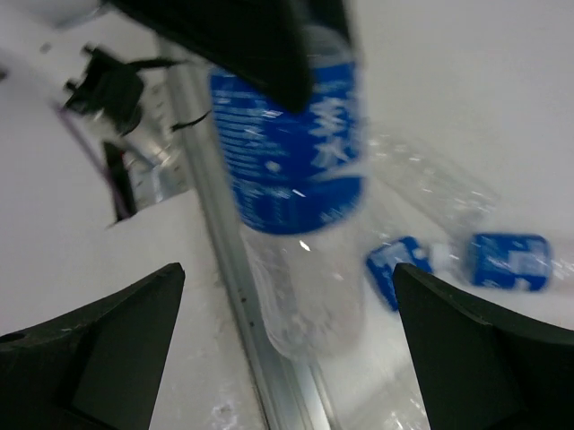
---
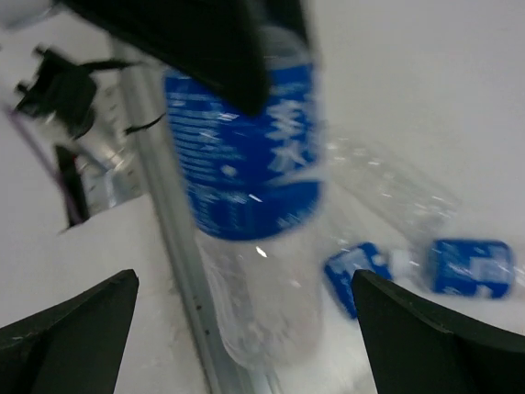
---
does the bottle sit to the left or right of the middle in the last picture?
right
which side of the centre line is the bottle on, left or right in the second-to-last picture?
right
